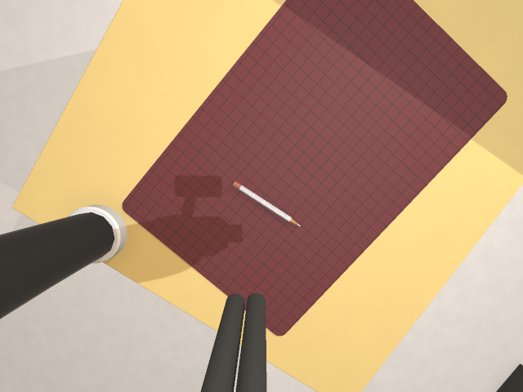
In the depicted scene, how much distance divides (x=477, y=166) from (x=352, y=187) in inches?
7.62

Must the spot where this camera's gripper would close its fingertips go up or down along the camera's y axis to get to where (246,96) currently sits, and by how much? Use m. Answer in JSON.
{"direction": "up", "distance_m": 0.200}

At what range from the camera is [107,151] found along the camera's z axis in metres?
0.390

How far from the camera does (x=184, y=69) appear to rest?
1.231ft

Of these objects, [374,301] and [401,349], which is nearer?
[374,301]

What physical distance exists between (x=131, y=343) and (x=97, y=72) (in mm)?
1347

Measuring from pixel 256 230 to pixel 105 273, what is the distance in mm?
1160

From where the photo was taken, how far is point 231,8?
0.365 metres

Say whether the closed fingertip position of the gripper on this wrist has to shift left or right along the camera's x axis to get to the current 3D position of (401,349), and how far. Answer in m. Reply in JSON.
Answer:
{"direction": "right", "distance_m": 0.708}

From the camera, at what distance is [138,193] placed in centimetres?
39.6

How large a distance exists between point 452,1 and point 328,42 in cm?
18.6

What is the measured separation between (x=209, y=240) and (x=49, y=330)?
4.706ft

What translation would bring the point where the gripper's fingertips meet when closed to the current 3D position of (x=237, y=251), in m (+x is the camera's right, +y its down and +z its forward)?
(-0.032, 0.039, 0.288)

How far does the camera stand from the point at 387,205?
15.53 inches

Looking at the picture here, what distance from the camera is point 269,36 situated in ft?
1.206

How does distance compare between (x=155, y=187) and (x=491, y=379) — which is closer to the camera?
(x=155, y=187)

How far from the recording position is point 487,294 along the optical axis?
47.93 inches

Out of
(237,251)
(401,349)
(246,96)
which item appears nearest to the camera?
(246,96)

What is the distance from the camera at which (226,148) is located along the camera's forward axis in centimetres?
38.6

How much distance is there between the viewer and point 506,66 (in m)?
0.371

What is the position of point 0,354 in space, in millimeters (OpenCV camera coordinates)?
(-1329, 805, 1276)

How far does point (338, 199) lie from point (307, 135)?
11.2cm

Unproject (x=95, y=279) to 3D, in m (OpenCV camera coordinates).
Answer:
(-0.813, 0.410, 1.226)

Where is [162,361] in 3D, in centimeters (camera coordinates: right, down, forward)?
(-50.4, 84.0, 127.3)

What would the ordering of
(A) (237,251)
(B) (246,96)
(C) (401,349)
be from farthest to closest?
(C) (401,349) → (A) (237,251) → (B) (246,96)

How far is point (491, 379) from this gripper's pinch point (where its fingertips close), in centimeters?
186.5

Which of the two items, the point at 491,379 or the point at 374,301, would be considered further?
the point at 491,379
